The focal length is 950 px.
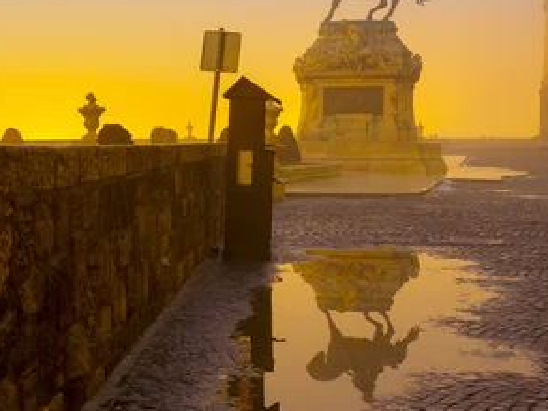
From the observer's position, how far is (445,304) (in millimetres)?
8416

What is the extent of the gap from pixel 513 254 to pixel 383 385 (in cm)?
683

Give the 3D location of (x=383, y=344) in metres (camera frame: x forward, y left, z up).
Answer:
(6.84, -0.77, -0.99)

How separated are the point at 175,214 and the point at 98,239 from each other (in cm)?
339

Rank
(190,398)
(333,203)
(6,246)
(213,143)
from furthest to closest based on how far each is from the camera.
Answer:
(333,203) > (213,143) > (190,398) > (6,246)

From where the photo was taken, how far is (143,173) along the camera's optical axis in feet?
22.0

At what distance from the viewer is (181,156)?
8737 millimetres

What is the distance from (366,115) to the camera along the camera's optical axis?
35.0 metres

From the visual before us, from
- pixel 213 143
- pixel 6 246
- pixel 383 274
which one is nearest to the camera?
pixel 6 246

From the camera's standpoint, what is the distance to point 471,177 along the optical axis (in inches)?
1299

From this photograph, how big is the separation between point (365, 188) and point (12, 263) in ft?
69.5

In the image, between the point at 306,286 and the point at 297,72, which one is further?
the point at 297,72

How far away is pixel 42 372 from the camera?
414 cm

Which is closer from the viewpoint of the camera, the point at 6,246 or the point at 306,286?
the point at 6,246

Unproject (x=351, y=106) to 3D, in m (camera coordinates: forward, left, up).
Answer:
(35.23, -2.83, 3.66)

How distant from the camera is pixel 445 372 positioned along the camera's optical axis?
5990 millimetres

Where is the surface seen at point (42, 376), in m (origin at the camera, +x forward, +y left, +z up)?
(4.14, 1.03, -0.76)

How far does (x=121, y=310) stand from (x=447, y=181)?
25885 mm

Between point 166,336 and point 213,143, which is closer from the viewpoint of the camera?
point 166,336

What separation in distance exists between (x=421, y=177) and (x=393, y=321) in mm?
24376

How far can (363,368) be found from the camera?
610 centimetres

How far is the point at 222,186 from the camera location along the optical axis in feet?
43.9

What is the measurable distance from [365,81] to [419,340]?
93.5 feet
